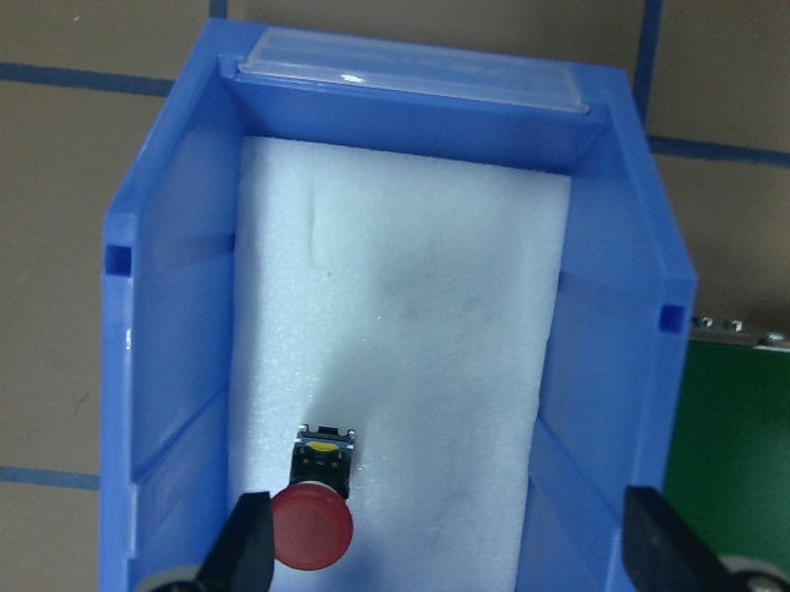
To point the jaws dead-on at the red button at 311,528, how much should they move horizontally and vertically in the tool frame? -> 4.9 cm left, 4.8 cm down
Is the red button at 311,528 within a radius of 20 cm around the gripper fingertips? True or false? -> true
